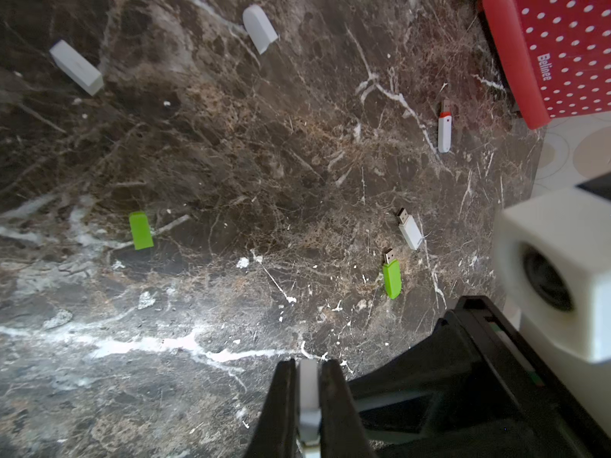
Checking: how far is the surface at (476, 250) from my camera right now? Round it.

I'd say 17 in.

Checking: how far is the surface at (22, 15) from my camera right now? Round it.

I'd say 4 in.

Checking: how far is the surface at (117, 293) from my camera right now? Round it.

I'd say 6 in.

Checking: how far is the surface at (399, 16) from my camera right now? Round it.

I'd say 10 in.

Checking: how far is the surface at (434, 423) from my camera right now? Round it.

I'd say 5 in.

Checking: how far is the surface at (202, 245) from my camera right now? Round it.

I'd say 7 in.

